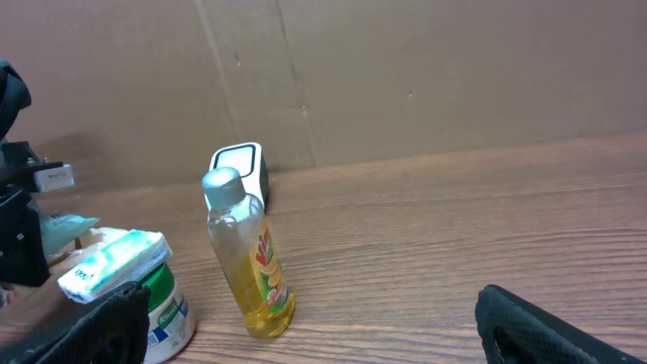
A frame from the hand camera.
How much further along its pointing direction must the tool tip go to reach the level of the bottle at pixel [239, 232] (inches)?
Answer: 5.9 inches.
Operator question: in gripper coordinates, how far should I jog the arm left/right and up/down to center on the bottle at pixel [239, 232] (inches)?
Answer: Left: 2.6 inches / down: 3.0 inches.
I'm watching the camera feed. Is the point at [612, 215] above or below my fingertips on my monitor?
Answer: Above.
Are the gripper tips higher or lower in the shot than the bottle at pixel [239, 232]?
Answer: Lower.
